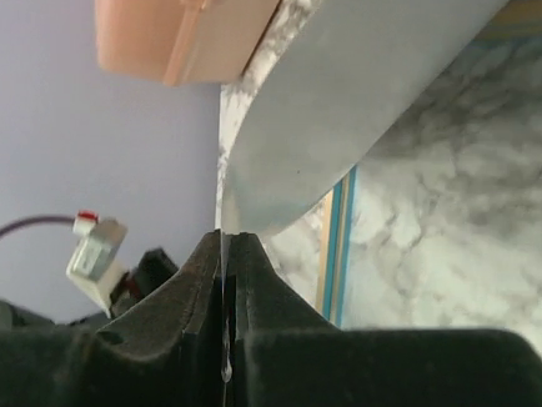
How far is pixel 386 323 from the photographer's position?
0.44 m

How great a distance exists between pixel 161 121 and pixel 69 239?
0.849 ft

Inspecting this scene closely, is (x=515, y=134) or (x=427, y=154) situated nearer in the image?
(x=515, y=134)

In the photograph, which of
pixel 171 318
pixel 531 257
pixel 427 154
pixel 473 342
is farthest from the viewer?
pixel 427 154

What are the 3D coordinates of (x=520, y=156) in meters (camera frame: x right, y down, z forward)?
(0.155, -0.029, 0.308)

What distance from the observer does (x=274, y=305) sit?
88mm

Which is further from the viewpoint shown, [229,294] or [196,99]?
[196,99]

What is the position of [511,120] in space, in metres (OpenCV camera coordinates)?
(0.153, -0.053, 0.313)

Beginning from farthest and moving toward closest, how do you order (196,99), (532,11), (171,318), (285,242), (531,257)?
(196,99) > (285,242) > (531,257) > (532,11) > (171,318)

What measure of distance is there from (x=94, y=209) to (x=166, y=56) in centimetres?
33.1

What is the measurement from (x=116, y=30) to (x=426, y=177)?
421mm

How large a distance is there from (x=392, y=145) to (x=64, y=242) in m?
0.63

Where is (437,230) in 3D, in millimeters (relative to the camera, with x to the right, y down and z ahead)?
(125, 20, 375)

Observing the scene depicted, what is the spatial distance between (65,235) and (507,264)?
0.72 metres

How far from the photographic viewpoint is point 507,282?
32.0 cm

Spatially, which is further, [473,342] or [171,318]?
[171,318]

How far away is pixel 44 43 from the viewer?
2.511 feet

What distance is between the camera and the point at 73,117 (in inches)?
31.66

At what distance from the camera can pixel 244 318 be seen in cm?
8.1

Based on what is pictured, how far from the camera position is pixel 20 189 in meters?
0.79

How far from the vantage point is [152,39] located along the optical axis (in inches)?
24.07

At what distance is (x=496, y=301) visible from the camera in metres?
0.33

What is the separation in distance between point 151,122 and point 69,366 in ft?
2.83
